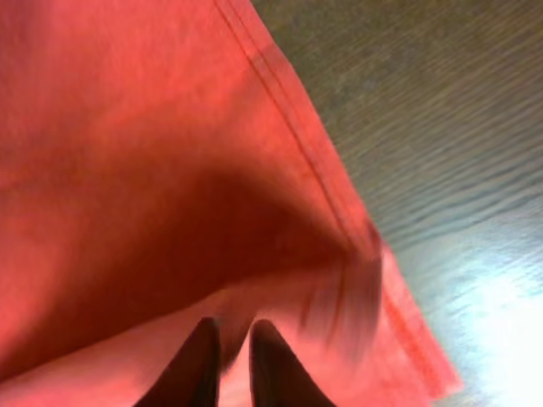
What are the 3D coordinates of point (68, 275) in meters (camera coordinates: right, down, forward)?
(-0.108, 0.038, 0.184)

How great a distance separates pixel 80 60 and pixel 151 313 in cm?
13.3

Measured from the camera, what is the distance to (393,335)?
0.184m

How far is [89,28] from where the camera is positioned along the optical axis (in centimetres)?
17.0

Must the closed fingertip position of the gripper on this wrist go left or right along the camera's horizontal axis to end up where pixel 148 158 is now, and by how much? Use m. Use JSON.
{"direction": "left", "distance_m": 0.052}

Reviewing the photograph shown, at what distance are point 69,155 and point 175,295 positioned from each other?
0.091 metres

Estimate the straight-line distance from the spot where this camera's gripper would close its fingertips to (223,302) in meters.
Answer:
0.091

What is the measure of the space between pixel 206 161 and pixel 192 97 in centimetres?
3.2

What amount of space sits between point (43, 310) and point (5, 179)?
0.073 metres

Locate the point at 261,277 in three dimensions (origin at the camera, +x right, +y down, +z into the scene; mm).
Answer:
(-5, 36, 181)

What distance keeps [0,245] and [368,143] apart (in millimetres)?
198

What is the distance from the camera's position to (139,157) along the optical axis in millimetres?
178

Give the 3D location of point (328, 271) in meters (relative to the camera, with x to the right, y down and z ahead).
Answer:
(0.027, 0.033, 0.180)

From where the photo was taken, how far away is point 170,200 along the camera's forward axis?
0.179 m

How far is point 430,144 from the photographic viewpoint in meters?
0.180

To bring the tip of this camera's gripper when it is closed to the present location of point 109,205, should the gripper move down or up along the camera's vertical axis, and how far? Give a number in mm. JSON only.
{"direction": "up", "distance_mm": 34}

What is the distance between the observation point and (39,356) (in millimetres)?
188

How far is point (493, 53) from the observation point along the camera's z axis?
0.580ft

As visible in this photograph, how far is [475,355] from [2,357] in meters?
0.249

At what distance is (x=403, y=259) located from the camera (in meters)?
0.185

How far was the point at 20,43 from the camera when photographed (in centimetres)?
17.1

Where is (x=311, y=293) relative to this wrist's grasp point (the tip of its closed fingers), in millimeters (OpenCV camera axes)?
(29, 9, 86)
